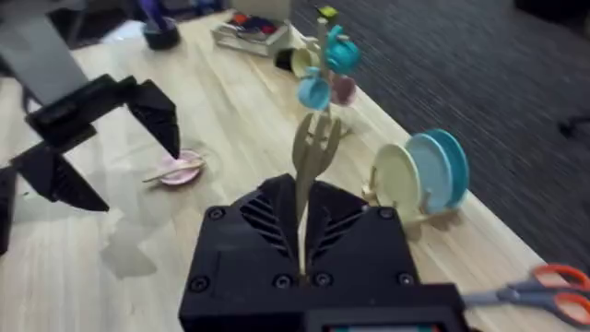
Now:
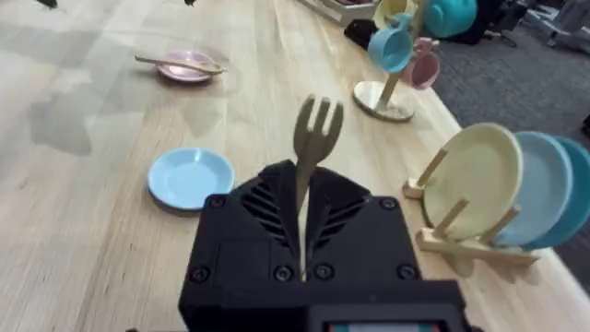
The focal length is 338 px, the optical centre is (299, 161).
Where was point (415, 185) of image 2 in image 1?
[368, 190]
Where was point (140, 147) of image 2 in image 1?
[184, 249]
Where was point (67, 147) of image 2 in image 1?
[141, 272]
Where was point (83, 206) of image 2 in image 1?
[175, 306]
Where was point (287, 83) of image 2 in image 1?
[253, 142]
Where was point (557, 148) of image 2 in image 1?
[435, 143]
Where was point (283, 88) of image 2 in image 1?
[252, 149]
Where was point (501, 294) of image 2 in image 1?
[441, 242]
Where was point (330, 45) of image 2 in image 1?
[269, 84]
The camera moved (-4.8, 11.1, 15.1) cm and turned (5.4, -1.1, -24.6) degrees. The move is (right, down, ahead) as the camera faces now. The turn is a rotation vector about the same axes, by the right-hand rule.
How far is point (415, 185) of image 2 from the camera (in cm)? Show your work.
Same point in image 1: (368, 190)
Lens distortion: small
Corrected for the turn = (368, 190) rotated by (-5.4, 1.1, 24.6) degrees = (350, 250)
Disparity in x = 350 − 415 = -65 px
Pixels from centre = 350 − 299 = 51 px
Depth = (focal length × move right − pixels from centre × move ahead) ÷ disparity = (338 × (-4.8) − 51 × 15.1) ÷ (-65) = (-1622.4 − 770.1) ÷ (-65) = -2392.5 ÷ (-65) = 36.8 cm
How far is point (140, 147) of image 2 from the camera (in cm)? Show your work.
Same point in image 1: (184, 249)
Lens distortion: small
Corrected for the turn = (184, 249) rotated by (-5.4, 1.1, 24.6) degrees = (155, 226)
Disparity in y = 226 − 147 = 79 px
Pixels from centre = 226 − 161 = 65 px
Depth = (focal length × move down − pixels from centre × move ahead) ÷ disparity = (338 × 11.1 − 65 × 15.1) ÷ 79 = (3751.8 − 981.5) ÷ 79 = 2770.3 ÷ 79 = 35.1 cm
